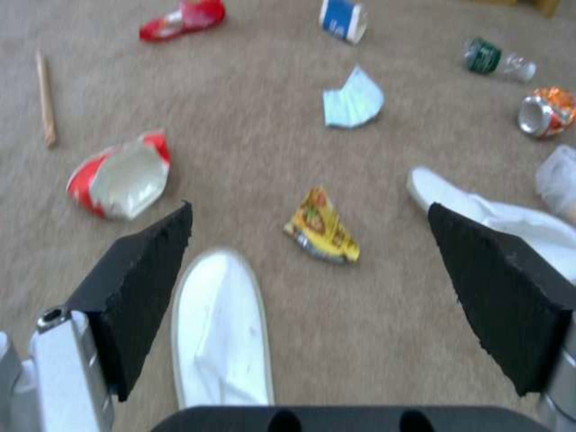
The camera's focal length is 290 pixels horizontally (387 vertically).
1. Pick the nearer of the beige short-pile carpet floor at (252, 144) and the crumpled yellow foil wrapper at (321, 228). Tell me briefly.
The crumpled yellow foil wrapper.
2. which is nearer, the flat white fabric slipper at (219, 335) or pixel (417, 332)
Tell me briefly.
The flat white fabric slipper at (219, 335) is nearer.
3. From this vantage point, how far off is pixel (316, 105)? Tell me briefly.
60.6cm from the camera.
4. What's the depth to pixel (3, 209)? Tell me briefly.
That's 43.0cm.
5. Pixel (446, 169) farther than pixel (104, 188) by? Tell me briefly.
12.6cm farther.
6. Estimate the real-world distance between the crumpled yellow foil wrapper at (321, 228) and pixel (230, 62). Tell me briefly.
About 41.9cm.
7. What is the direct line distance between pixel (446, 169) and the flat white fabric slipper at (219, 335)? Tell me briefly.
About 45.2cm, straight-line.
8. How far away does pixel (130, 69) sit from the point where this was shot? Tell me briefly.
Maybe 63.0cm.
